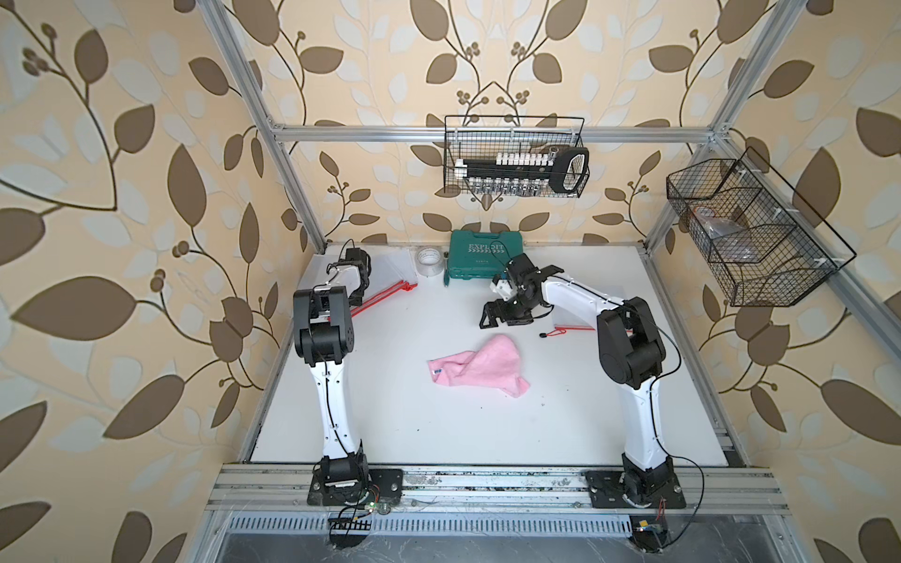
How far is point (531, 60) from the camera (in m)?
0.810
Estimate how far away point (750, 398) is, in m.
0.836
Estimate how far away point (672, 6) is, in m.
0.734
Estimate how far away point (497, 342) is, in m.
0.939
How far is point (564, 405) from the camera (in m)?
0.882
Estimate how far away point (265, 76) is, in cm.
84.5
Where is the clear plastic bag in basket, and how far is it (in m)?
(732, 241), 0.713 m
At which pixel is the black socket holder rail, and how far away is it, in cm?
(519, 173), 85.7 cm
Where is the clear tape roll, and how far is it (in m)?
(429, 261), 1.178 m
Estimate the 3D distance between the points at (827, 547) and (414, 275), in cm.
111.0
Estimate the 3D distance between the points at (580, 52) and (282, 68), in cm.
70.7
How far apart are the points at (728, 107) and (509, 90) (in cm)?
54.8
